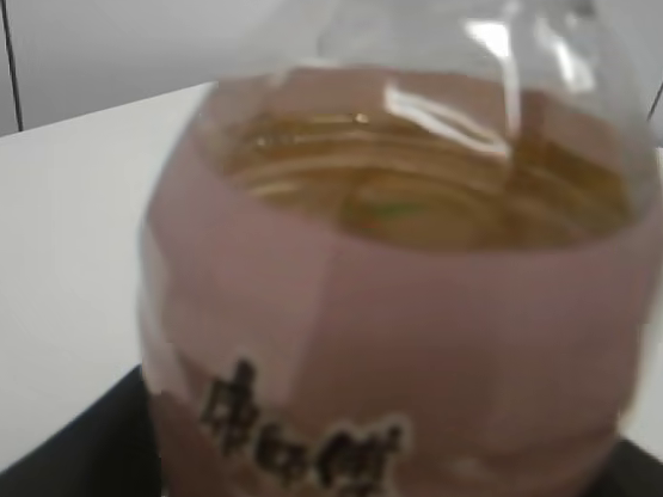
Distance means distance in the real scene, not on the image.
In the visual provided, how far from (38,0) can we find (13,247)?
24.7 centimetres

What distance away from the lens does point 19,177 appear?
298mm

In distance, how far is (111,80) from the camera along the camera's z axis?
1.550 ft

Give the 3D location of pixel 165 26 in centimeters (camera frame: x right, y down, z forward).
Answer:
(-13.7, -18.3, 47.7)

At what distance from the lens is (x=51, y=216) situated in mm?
277

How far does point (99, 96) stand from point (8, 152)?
172 mm

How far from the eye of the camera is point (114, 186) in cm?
30.8

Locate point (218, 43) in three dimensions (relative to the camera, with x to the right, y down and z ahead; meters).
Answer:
(-0.101, -0.182, 0.515)

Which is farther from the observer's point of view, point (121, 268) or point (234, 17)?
point (234, 17)

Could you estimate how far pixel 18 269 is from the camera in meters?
0.241

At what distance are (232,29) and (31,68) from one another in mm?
171

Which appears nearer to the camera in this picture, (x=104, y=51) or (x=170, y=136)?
(x=170, y=136)

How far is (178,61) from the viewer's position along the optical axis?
1.642ft

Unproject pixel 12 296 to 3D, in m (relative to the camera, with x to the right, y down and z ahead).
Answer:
(-0.124, 0.019, 0.228)

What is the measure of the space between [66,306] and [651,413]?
232mm

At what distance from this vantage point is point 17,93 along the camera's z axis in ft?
1.419

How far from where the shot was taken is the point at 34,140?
13.13 inches

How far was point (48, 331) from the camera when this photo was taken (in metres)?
0.217

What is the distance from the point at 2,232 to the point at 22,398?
0.099 metres

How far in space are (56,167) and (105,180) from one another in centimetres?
2.8

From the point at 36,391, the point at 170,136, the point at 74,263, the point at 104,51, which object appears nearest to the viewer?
the point at 36,391

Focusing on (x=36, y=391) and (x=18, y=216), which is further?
(x=18, y=216)

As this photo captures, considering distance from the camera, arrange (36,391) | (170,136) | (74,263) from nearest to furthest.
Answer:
(36,391) < (74,263) < (170,136)
